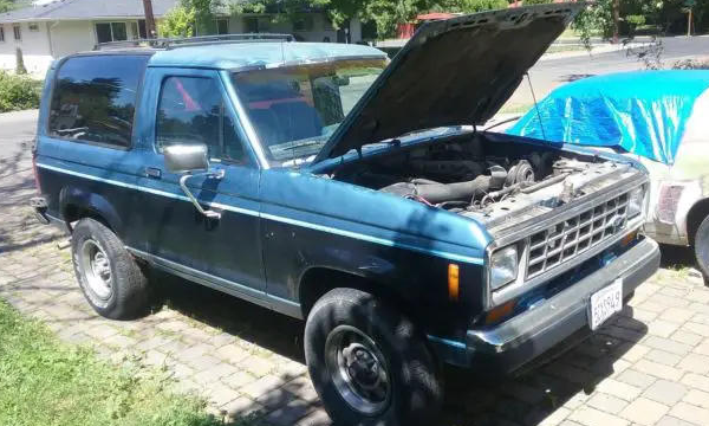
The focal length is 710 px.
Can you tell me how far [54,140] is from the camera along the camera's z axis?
571 centimetres

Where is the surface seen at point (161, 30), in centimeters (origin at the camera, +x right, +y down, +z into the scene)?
(-1008, -953, 3697)

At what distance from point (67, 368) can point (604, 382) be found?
3.41 meters

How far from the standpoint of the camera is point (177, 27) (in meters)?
34.6

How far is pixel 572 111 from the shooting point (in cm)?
659

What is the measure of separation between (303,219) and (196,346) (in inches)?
71.0

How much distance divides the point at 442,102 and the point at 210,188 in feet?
5.32

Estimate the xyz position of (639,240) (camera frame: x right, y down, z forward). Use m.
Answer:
(1.80, 0.17, 4.46)

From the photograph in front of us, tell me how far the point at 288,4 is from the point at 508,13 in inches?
1313

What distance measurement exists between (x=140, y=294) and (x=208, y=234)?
1385 mm

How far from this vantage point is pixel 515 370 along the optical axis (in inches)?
133

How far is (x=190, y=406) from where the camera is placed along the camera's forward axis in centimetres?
413

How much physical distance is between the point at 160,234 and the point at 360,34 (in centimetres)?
4095

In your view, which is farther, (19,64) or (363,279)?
(19,64)

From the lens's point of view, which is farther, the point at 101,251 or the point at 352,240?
the point at 101,251

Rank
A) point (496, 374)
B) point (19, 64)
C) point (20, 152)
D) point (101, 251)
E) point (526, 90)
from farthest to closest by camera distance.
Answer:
point (19, 64) > point (526, 90) > point (20, 152) > point (101, 251) > point (496, 374)

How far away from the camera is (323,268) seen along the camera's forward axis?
381 centimetres

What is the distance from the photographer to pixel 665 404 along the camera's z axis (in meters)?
3.99

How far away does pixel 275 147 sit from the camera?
418cm

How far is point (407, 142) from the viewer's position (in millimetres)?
4683

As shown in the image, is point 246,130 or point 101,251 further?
point 101,251

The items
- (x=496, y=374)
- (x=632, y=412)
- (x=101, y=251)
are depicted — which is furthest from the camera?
(x=101, y=251)

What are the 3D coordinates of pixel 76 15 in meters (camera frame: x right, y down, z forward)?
(-14.63, -10.35, 37.24)
